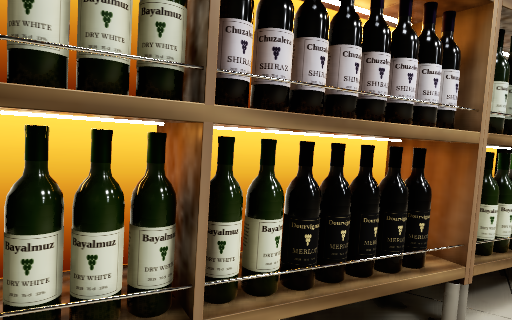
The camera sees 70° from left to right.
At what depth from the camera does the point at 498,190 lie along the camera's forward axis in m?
1.046

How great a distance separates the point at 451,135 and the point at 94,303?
0.822 metres

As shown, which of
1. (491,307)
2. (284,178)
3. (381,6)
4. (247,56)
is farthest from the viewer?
(491,307)

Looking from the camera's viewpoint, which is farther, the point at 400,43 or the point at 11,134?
the point at 400,43

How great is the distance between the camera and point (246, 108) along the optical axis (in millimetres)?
597

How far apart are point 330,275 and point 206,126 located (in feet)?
1.421

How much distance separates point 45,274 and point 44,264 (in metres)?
0.015

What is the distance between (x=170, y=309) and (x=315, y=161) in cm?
58.3

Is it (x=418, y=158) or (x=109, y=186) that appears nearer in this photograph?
(x=109, y=186)

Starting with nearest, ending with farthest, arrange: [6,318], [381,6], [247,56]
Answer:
1. [6,318]
2. [247,56]
3. [381,6]

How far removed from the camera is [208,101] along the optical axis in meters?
0.564

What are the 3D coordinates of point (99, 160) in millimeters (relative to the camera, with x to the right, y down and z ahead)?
(-234, 1, 544)

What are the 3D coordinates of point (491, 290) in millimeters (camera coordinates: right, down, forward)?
(802, 445, 1240)

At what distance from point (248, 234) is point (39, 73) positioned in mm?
429

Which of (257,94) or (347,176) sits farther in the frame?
(347,176)

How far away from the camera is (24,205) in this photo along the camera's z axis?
0.494 m

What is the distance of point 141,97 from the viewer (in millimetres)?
516

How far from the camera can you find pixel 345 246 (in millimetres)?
781

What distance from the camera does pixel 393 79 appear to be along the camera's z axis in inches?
32.56

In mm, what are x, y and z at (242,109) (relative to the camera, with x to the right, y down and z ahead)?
(-22, -82, 594)

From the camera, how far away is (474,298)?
1.165 metres

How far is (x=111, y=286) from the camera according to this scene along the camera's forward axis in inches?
21.69

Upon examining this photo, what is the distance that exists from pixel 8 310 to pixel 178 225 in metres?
0.271
